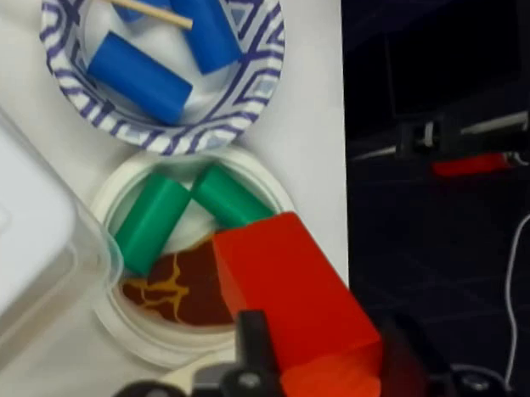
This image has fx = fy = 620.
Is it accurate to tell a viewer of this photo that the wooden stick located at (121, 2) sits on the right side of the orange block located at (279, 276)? No.
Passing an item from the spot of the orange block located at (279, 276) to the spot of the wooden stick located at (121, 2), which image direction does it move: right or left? Left.
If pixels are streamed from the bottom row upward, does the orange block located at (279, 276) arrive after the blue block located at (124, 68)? No.
